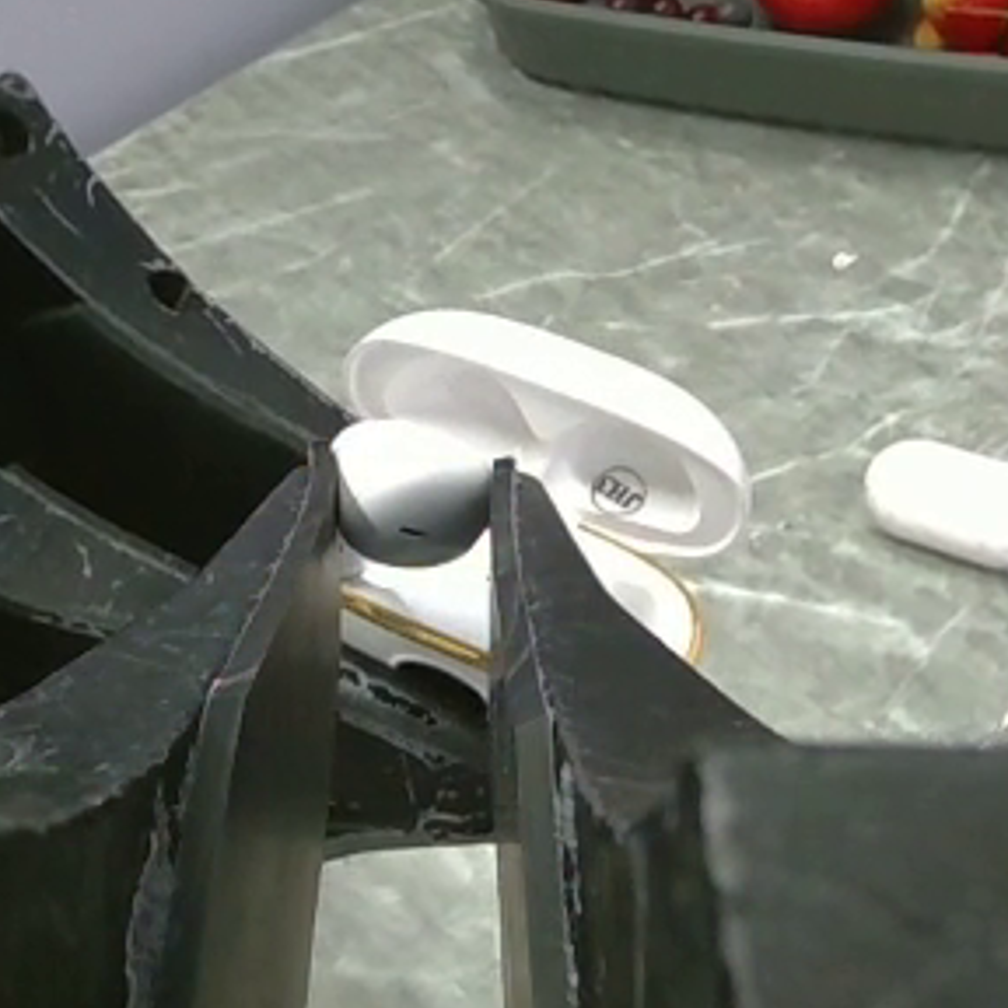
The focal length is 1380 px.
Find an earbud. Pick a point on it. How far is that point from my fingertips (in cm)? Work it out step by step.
Where the fingertips would meet: at (414, 506), depth ≈ 14.9 cm
Earbud: at (411, 481), depth ≈ 13.8 cm
Ahead = object depth − fingertip depth = 13.8 − 14.9 = -1.1 cm
Right of the fingertips ≈ 0.0 cm
Down from the fingertips ≈ -0.4 cm
Total distance = √(ahead² + right² + down²) = √((-1.1)² + 0.0² + (-0.4)²) = 1.2 cm
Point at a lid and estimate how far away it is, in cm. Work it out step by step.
Pixel: (635, 463)
Opposite edges: (376, 329), (746, 512)
Size in the image = √((746 − 376)² + (512 − 329)²) = 413 px
Actual size ≈ 5.1 cm
Distance = focal length × actual size / size in the image = 1380 × 5.1 / 413 = 17.0 cm
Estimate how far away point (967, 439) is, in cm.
53.2
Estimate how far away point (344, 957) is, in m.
0.437
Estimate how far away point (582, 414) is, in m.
0.171
